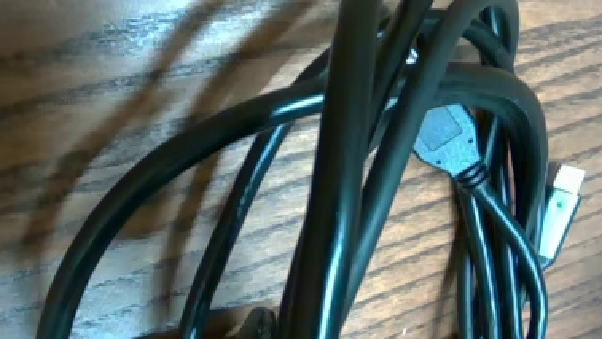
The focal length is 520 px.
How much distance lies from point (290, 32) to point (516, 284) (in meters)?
0.094

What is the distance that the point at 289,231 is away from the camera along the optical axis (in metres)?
0.123

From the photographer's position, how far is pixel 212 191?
0.369 ft

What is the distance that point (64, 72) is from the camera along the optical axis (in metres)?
0.094

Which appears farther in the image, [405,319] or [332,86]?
[405,319]

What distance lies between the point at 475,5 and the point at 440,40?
15 millimetres

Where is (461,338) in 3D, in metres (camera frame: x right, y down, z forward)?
(0.046, 0.048, 0.149)

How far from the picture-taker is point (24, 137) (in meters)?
0.094

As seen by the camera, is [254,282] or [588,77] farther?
[588,77]

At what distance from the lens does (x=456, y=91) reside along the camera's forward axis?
4.04 inches

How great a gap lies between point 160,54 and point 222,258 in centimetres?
4.4

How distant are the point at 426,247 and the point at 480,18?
6.2cm

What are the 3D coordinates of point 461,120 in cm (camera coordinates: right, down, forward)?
(3.8, -1.2, 12.3)

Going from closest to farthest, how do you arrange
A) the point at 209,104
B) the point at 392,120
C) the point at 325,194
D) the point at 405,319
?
the point at 325,194, the point at 392,120, the point at 209,104, the point at 405,319

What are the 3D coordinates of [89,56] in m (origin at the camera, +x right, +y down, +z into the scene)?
(-0.039, -0.021, 0.095)

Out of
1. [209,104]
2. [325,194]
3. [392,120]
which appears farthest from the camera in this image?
[209,104]

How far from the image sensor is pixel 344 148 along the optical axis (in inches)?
2.55

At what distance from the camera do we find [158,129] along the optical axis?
0.343ft

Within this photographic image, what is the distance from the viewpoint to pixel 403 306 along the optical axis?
14.5 centimetres

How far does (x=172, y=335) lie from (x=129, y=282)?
1.7 centimetres

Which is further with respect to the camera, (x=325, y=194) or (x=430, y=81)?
(x=430, y=81)

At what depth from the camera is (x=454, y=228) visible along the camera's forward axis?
146 mm
